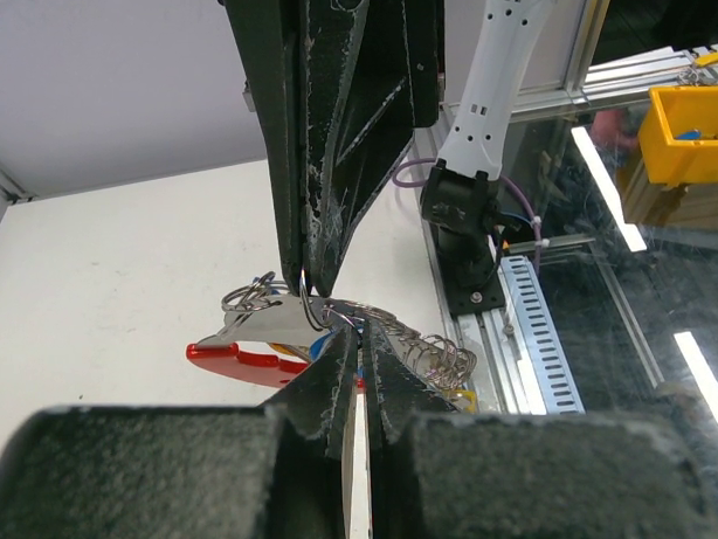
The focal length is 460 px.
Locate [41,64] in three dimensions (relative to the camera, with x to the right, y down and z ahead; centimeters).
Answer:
(-45.9, -29.6, 66.3)

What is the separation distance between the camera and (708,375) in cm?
48.1

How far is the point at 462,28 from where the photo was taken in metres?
0.684

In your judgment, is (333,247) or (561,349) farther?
(561,349)

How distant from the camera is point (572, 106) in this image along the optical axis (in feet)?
2.441

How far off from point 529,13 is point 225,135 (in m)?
0.534

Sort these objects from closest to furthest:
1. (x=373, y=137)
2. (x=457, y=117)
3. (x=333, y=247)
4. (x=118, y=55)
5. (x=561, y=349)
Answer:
(x=333, y=247) < (x=373, y=137) < (x=457, y=117) < (x=561, y=349) < (x=118, y=55)

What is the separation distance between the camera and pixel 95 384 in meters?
0.583

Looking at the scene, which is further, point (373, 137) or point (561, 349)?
point (561, 349)

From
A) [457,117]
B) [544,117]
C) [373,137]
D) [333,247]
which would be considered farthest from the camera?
[544,117]

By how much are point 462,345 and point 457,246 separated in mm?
120

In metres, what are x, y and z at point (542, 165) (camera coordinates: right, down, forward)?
(0.274, -0.156, 0.682)

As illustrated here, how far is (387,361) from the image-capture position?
0.345 feet

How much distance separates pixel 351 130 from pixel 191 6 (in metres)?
0.602

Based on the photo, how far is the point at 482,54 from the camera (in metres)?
0.447

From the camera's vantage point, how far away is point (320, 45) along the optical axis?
4.66 inches

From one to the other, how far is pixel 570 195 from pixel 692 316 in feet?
0.717

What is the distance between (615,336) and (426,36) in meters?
0.486

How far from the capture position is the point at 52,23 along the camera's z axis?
0.616 m

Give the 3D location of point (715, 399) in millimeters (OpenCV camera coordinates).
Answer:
(371, 135, 467)

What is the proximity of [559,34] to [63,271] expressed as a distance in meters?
0.843

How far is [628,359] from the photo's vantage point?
1.650 ft

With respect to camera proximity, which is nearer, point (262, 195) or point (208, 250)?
point (208, 250)
